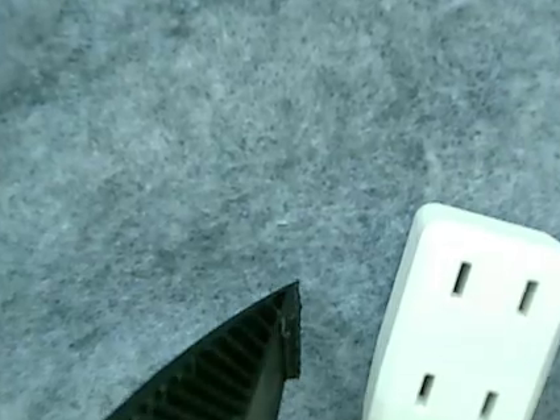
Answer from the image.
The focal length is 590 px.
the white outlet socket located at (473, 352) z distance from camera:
10.6 centimeters
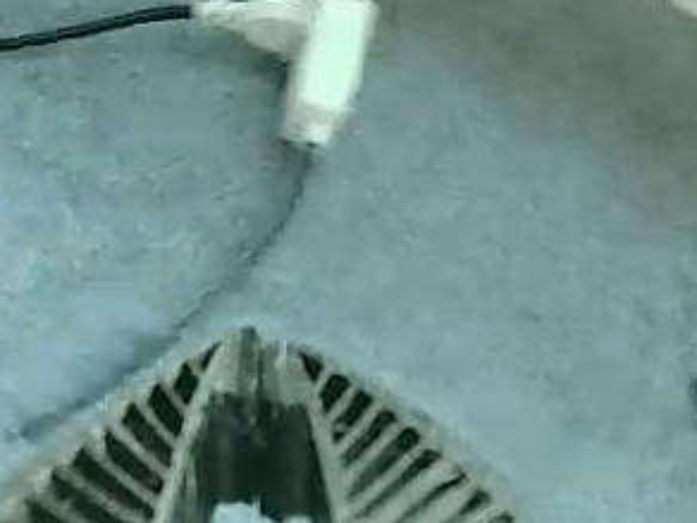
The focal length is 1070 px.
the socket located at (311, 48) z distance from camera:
32.7 centimeters
